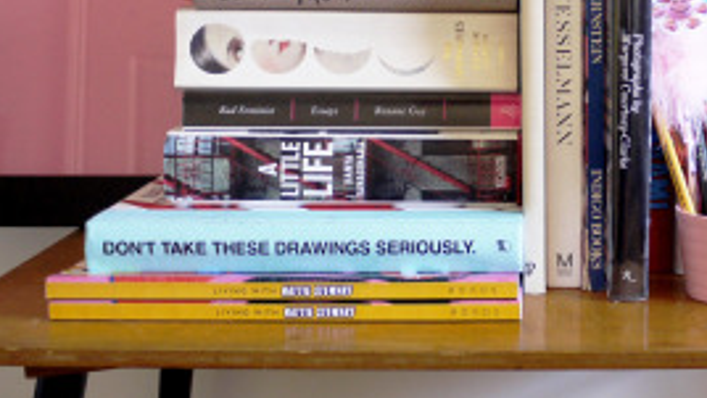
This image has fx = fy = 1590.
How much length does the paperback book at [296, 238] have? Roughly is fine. 24 centimetres
